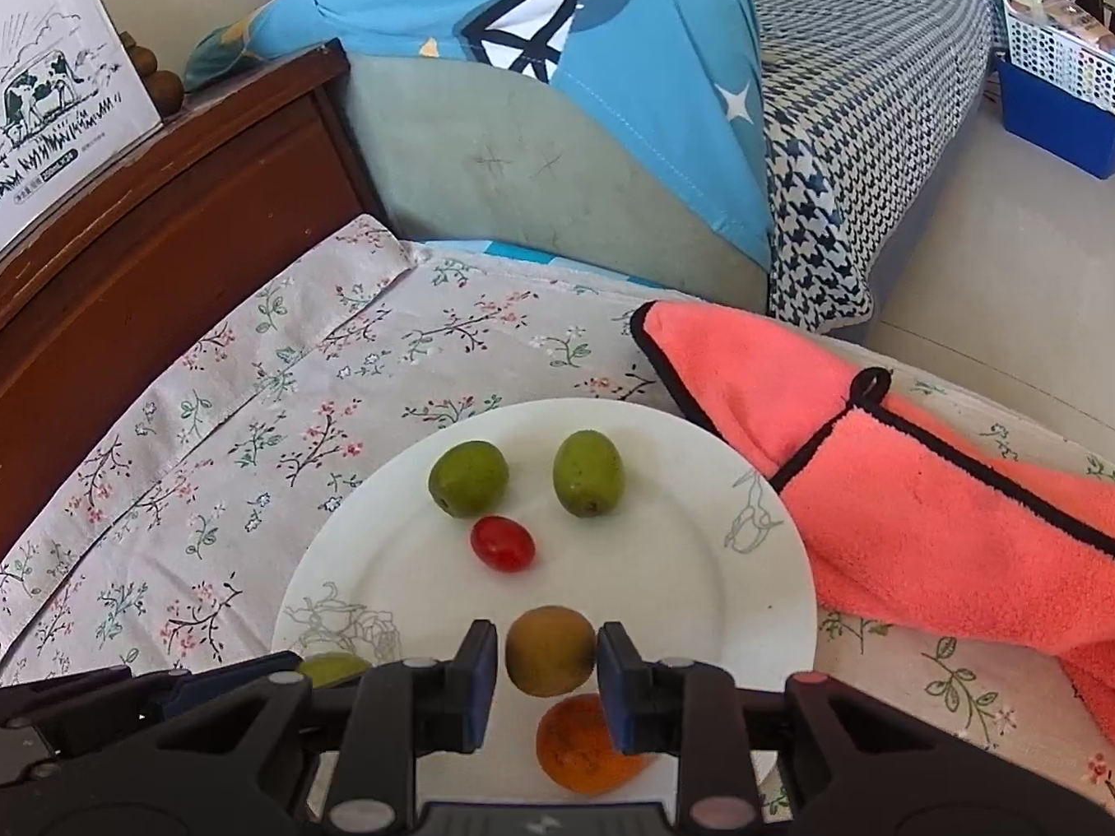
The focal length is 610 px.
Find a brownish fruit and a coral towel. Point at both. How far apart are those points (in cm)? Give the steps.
Brownish fruit: at (550, 651), depth ≈ 13.5 cm
Coral towel: at (962, 531), depth ≈ 17.0 cm
Difference across the image ≈ 14.1 cm
Depth difference = 17.0 - 13.5 = 3.5 cm
Straight-line distance = √(difference across the image² + depth difference²) = √(14.1² + 3.5²) = 14.5 cm
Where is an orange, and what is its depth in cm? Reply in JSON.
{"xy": [583, 750], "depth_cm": 16.8}
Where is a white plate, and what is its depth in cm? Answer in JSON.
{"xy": [666, 573], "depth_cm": 22.2}
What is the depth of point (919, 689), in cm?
17.4
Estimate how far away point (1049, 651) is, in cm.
14.3
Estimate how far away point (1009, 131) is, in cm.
103.3
